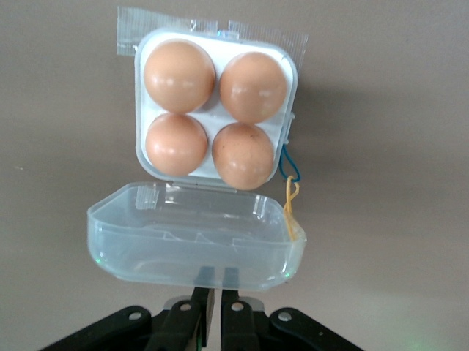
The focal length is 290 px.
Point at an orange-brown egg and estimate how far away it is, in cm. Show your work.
Location: (179, 76)
Edges: (150, 53), (208, 99)
Apparent size = √((208 − 150)² + (99 − 53)²) = 74 px
True size ≈ 4.2 cm
Depth = focal length × true size / apparent size = 290 × 4.2 / 74 = 16.5 cm
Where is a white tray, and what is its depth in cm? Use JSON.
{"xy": [215, 111], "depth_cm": 19.2}
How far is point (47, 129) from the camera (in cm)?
22.4
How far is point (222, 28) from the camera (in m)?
0.196
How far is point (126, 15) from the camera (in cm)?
18.9
